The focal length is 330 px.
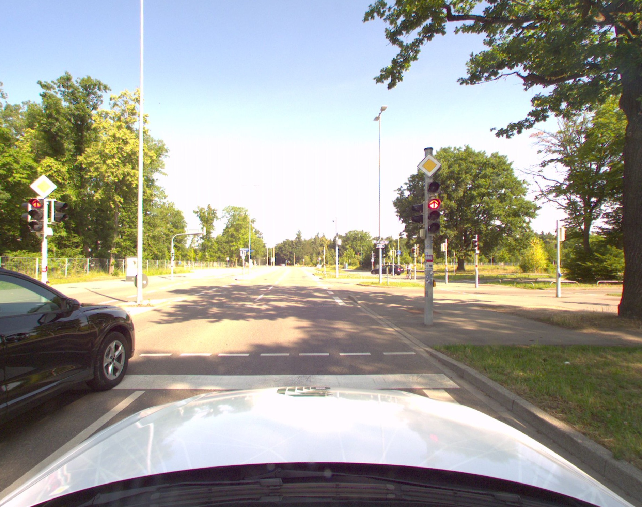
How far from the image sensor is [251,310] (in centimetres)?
1045

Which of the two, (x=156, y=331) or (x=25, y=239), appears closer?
(x=156, y=331)

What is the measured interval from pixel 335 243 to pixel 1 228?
31.7m

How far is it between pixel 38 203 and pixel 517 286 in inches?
1584

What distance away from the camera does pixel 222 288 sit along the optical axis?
20.4 m

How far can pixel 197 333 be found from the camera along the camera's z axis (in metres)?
7.01

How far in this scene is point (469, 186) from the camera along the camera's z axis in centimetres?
5113

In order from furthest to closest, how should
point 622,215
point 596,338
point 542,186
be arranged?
point 542,186 → point 622,215 → point 596,338

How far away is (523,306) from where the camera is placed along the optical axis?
11.4 metres

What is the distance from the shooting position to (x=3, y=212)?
86.9 feet

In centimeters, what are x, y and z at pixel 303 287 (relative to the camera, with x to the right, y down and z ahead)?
(-118, 217, 2116)

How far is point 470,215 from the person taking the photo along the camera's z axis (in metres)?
48.6

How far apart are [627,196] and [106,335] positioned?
10631 mm

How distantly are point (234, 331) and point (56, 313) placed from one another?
4405mm

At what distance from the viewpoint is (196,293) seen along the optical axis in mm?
17042

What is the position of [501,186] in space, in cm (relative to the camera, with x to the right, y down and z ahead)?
(2606, -962, 5044)

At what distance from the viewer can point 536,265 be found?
47.3 metres

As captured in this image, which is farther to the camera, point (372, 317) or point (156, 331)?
point (372, 317)

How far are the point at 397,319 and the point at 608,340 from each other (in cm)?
406

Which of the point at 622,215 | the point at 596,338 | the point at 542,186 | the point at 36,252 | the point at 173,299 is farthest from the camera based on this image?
the point at 36,252

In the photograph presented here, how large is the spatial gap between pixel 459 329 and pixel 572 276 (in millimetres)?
23544

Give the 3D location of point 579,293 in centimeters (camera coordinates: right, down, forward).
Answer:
(1307, 204, 1775)

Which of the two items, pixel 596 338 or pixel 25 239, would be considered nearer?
pixel 596 338
